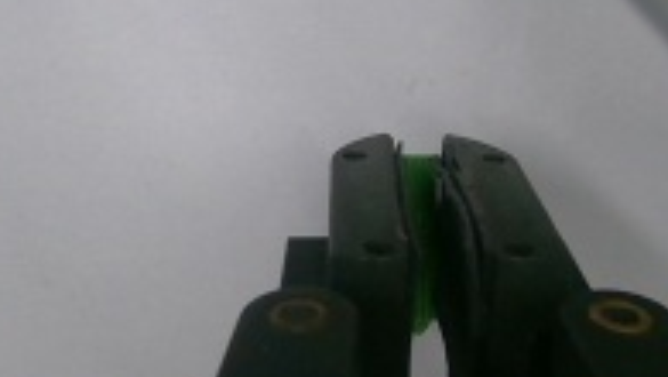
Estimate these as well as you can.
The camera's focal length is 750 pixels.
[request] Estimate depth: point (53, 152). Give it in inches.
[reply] Depth: 5.3 inches.
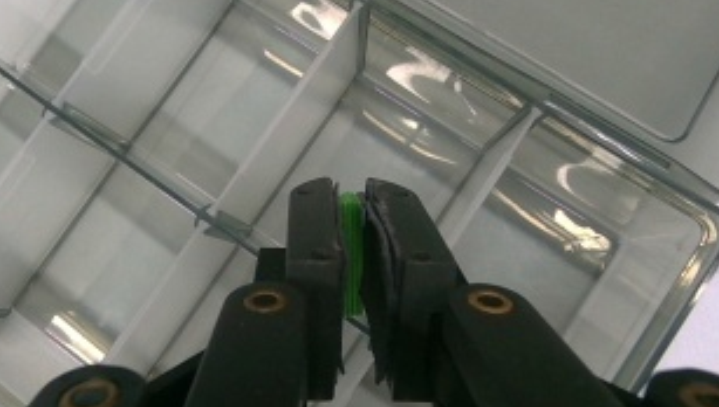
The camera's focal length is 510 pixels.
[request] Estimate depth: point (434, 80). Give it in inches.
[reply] Depth: 6.4 inches.
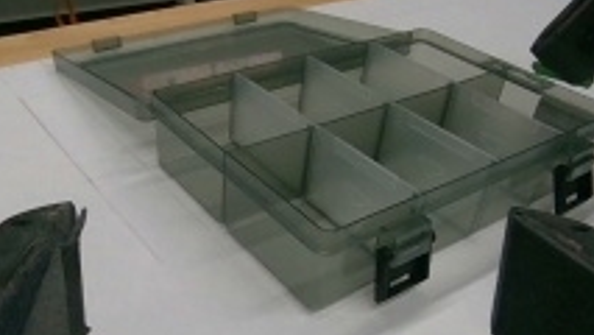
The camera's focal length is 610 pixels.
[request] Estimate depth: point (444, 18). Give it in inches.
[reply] Depth: 21.7 inches.
